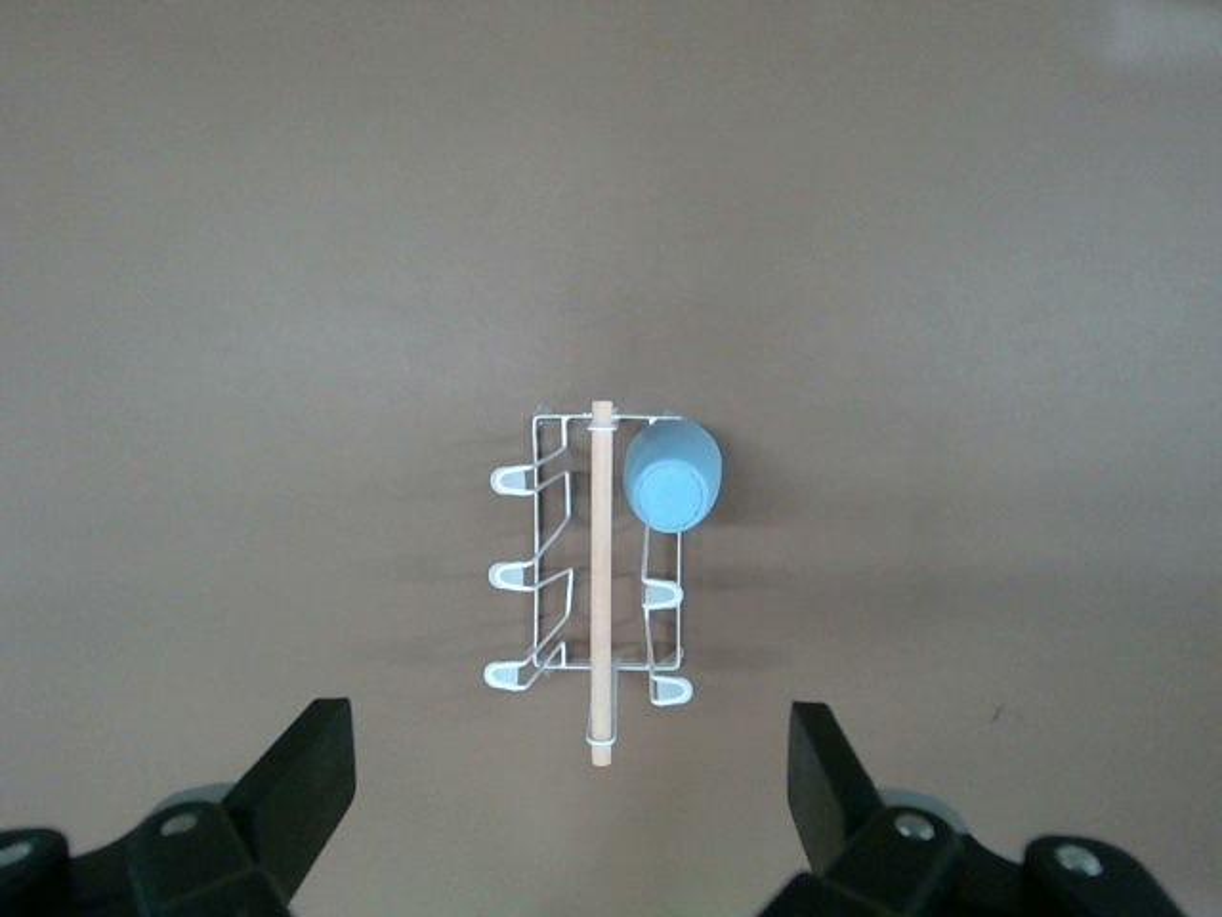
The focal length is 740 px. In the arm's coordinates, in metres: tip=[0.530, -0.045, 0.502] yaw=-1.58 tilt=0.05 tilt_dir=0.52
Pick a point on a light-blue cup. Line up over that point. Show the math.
Light-blue cup: at (673, 463)
Going straight down, the gripper lands at: (615, 537)
Gap right in the image ≈ 0.040 m
Gap up in the image ≈ 0.048 m
Image right, in the arm's axes = (cos(yaw), sin(yaw)) = (cos(-1.58), sin(-1.58)) = (-0.009, -1.000)
Image up, in the arm's axes = (-sin(yaw), cos(yaw)) = (1.000, -0.009)
Move = gap right × image right + gap up × image up = 0.040 × (-0.009, -1.000) + 0.048 × (1.000, -0.009) = (0.048, -0.040) m
New position = tip + move = (0.530, -0.045) + (0.048, -0.040) = (0.578, -0.085) m
Length of the move = √(0.048² + (-0.040)²) = 0.062 m
Lined up before moving (within 0.02 m)? 0.062 ≥ 0.02, so no
